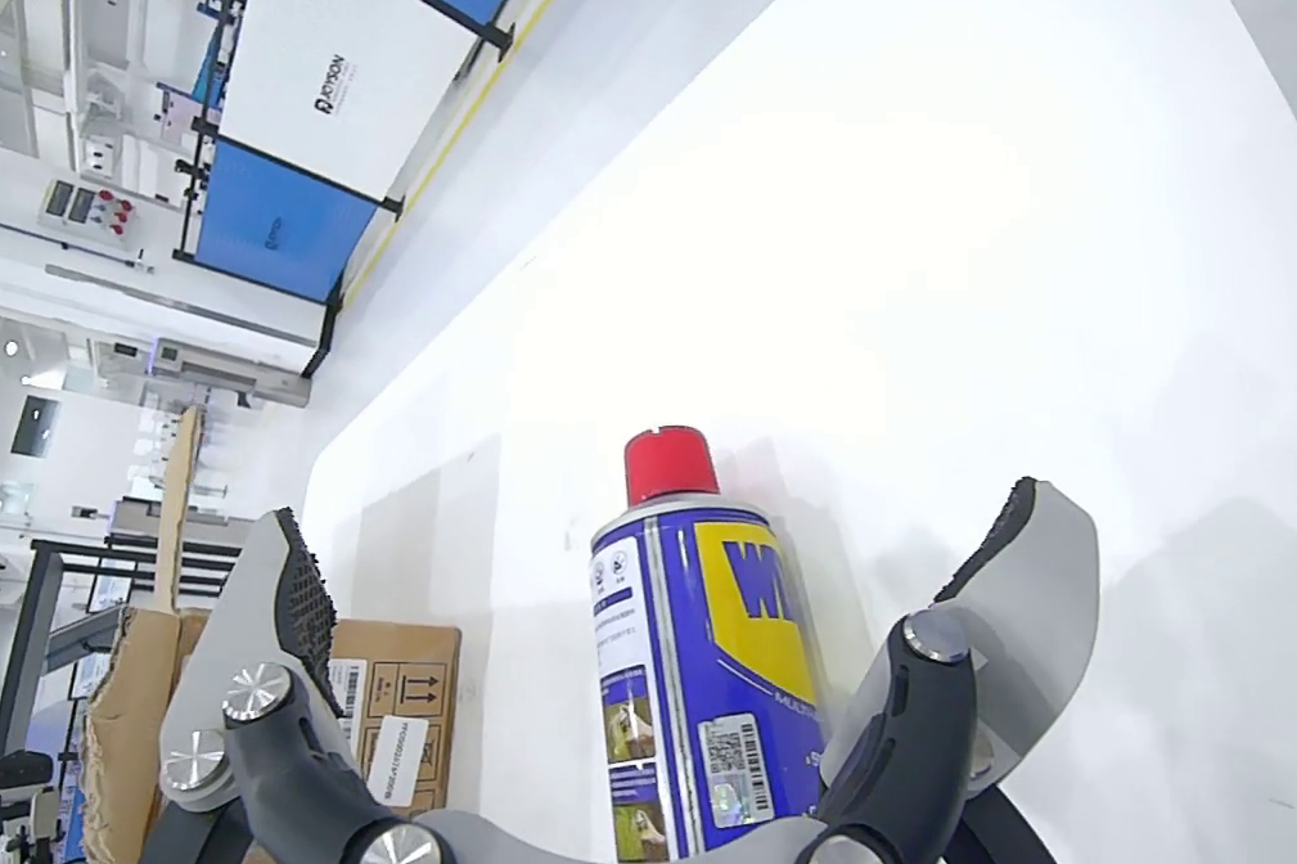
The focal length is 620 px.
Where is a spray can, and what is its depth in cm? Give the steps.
Location: (699, 631)
Edge pixels: (597, 651), (804, 628)
Size in the image = √((804 − 597)² + (651 − 628)²) = 208 px
Actual size ≈ 6.2 cm
Distance = focal length × actual size / size in the image = 620 × 6.2 / 208 = 18.5 cm
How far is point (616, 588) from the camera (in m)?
0.187
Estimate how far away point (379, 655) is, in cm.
37.9
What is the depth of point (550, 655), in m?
0.325
